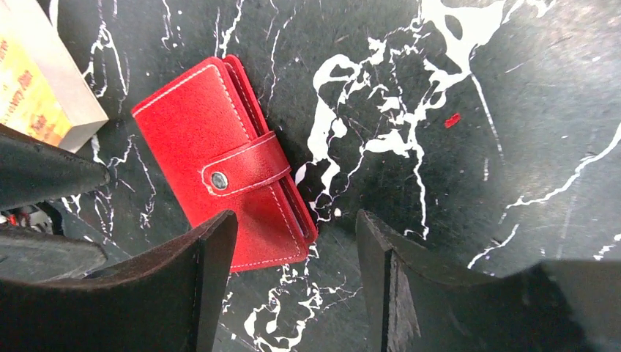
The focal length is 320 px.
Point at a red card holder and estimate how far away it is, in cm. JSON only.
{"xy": [214, 146], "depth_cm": 15.3}
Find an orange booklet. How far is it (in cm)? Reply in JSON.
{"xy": [50, 109], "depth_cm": 20.1}
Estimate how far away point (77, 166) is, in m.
0.19
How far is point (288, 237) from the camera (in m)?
0.16
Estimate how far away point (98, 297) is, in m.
0.05
